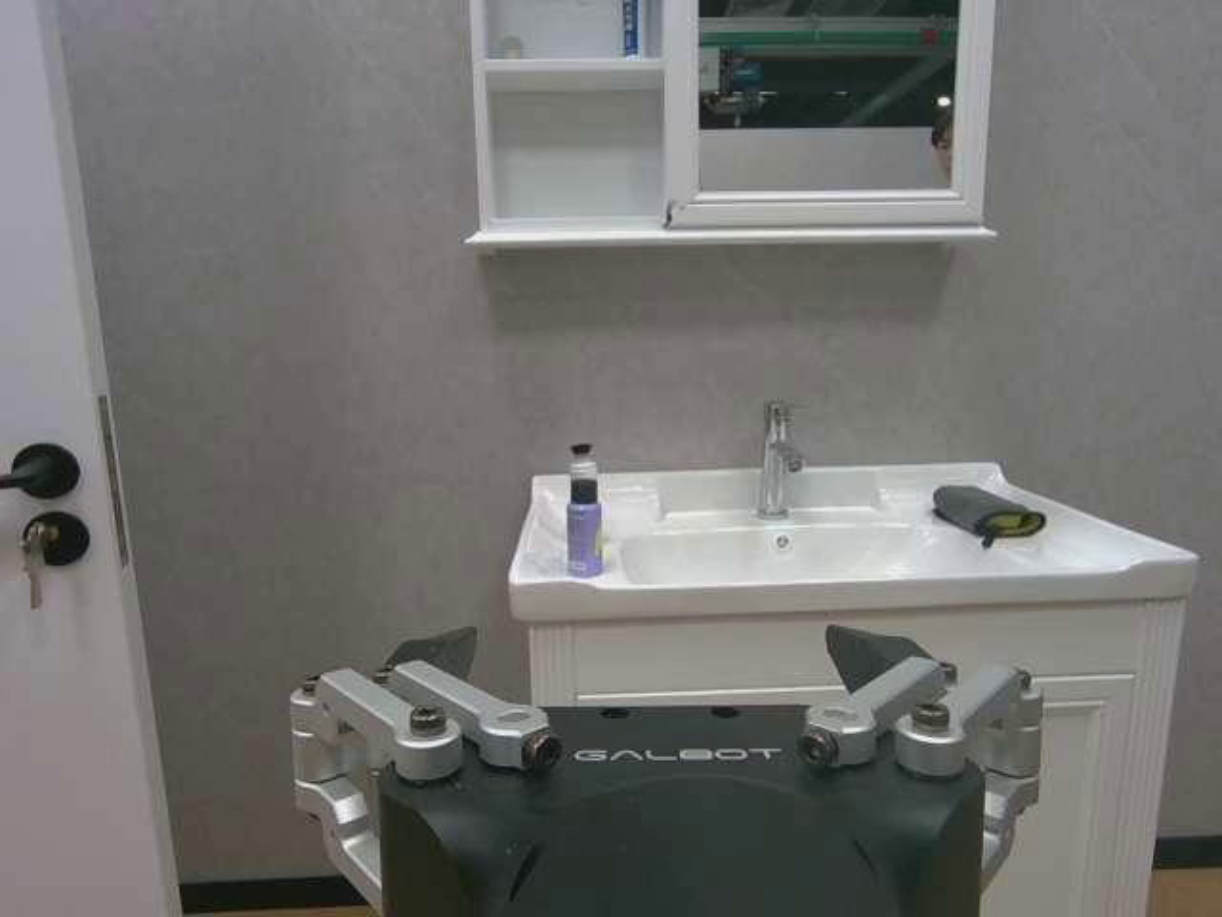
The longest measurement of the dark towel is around 15.0 centimeters.
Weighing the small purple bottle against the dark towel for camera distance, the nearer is the small purple bottle.
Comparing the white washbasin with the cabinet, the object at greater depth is the cabinet.
